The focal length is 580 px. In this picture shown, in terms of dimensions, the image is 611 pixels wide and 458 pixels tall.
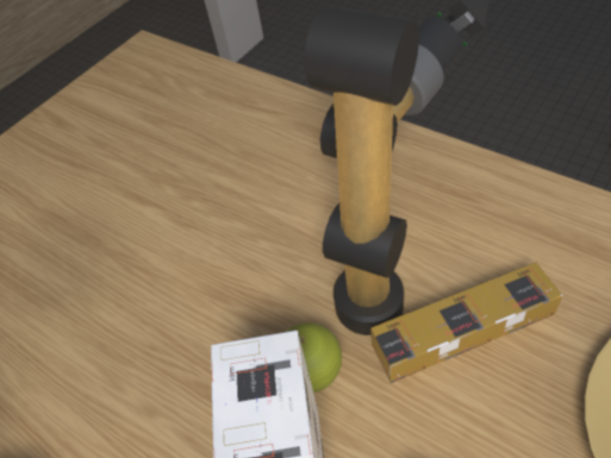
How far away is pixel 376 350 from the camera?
0.57 meters

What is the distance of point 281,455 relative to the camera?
1.258 ft

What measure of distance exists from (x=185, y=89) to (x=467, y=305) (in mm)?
552

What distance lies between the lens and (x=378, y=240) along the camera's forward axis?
0.50 meters

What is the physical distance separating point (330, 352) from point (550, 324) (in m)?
0.23

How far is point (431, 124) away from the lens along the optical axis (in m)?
2.08

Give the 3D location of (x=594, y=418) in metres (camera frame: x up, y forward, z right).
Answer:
(-0.164, 0.500, 0.250)

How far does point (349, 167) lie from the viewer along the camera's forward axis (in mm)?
440

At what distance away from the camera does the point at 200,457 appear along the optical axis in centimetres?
54.2

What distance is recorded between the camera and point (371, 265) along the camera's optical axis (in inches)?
19.89

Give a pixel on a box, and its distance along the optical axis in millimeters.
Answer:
(465, 321), 554 millimeters

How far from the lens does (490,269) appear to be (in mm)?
631

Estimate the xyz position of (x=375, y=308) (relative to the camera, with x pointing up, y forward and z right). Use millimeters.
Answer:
(-79, 577, 70)
